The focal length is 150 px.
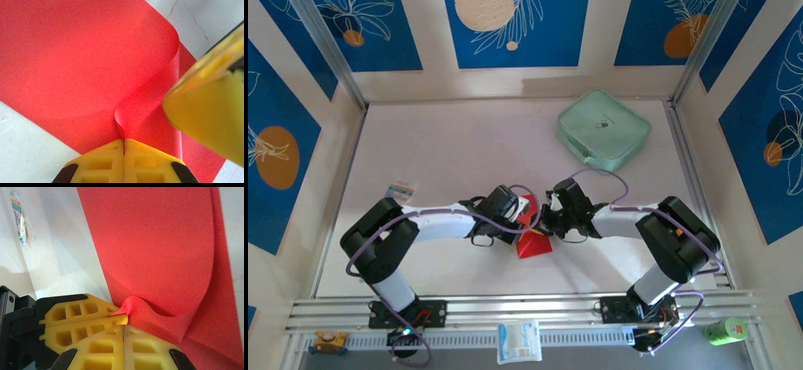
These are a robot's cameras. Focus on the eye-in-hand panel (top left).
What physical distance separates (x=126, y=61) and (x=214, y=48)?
0.156ft

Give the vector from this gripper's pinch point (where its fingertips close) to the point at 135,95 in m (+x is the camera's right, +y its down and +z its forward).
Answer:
(0.007, -0.032, 0.003)

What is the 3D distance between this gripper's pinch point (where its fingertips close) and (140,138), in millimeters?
12

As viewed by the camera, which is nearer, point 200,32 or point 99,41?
point 99,41

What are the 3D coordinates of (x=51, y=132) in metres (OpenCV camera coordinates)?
(-0.039, 0.023, 0.083)

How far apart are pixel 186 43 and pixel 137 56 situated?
40 millimetres

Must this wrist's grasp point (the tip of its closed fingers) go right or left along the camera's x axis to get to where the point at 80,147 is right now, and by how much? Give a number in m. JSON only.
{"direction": "left", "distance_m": 0.026}

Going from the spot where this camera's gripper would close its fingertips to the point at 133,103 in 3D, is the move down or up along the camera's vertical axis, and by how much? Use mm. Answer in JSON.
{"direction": "up", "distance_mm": 27}

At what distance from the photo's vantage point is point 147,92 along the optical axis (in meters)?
0.098

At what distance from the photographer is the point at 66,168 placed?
0.061m

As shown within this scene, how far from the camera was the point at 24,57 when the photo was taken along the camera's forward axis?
0.078 meters

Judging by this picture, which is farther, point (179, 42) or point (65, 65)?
point (179, 42)

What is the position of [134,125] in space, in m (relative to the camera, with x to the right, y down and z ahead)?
(0.008, 0.022, 0.096)

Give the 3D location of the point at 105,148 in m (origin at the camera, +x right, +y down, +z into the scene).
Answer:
(-0.009, 0.030, 0.078)

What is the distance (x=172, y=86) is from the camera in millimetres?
103

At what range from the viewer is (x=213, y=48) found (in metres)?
0.074

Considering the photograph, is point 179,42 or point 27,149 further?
point 179,42

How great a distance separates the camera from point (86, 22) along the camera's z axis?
3.40 inches

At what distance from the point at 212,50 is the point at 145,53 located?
0.039m

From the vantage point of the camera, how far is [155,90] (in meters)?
0.100

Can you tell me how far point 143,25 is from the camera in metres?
0.097

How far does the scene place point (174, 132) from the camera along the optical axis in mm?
104

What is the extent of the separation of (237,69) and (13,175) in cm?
10.7

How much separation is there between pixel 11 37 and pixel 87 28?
3.9 cm

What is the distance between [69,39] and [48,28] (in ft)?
0.039
